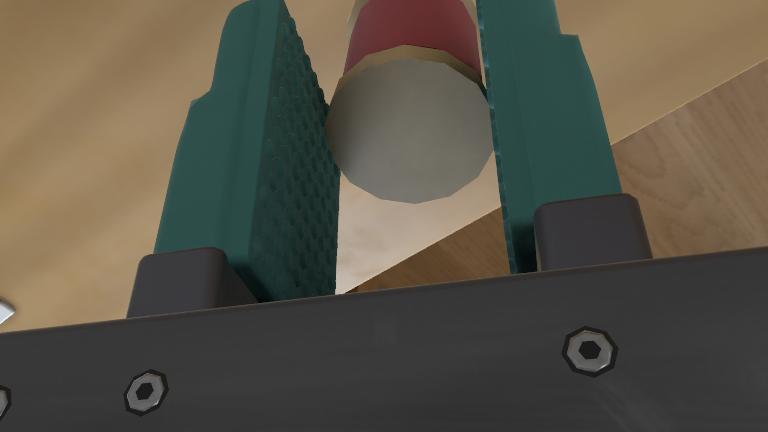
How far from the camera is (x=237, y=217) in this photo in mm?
90

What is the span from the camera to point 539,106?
0.288ft

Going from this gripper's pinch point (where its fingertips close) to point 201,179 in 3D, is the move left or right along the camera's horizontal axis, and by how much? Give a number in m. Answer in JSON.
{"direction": "left", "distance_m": 0.027}

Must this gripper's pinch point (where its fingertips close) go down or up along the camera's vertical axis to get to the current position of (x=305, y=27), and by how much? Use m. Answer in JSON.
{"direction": "up", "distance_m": 0.057}

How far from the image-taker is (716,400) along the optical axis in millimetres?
57

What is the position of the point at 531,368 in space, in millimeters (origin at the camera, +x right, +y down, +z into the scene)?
(13, 14, 62)

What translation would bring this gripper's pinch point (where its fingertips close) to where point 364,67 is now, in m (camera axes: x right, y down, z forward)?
(-0.006, 0.003, -0.007)

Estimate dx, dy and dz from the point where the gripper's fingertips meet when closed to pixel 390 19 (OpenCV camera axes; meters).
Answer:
(-0.001, -0.010, 0.010)

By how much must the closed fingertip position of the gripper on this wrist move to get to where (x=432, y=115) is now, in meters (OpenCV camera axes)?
(0.006, 0.010, -0.002)

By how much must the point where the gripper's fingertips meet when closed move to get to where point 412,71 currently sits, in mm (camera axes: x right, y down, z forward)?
(2, 3, -7)

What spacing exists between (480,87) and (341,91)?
0.98 inches

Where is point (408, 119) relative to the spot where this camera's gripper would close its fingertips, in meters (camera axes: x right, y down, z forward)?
(0.002, 0.011, -0.001)

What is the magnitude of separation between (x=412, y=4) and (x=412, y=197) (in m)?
0.04

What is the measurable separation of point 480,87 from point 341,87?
0.03 m

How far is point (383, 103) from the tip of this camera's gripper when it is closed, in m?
0.009

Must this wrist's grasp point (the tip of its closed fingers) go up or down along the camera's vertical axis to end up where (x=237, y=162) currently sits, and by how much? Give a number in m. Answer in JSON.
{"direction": "down", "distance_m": 0.021}

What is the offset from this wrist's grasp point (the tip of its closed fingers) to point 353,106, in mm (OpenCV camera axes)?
(-8, 9, -2)

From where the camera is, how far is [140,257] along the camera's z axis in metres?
0.43

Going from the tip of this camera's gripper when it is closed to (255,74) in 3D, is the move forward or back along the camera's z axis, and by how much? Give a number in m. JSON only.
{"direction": "back", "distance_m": 0.023}

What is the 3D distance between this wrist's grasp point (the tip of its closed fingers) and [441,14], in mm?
19
